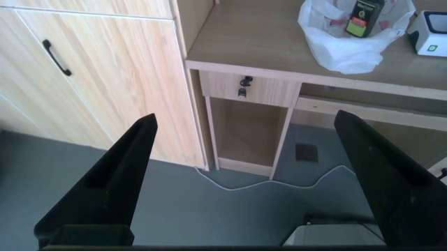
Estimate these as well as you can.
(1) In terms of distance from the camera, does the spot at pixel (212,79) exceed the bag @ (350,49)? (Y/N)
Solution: Y
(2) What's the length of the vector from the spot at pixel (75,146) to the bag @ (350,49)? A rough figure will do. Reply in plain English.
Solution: The vector from the spot at pixel (75,146) to the bag @ (350,49) has a length of 1404mm.
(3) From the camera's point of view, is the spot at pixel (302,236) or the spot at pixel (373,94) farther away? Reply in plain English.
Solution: Of the spot at pixel (373,94) and the spot at pixel (302,236), the camera is farther from the spot at pixel (302,236).
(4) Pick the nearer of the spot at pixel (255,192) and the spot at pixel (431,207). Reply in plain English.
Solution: Between the spot at pixel (255,192) and the spot at pixel (431,207), the one closer to the camera is the spot at pixel (431,207).
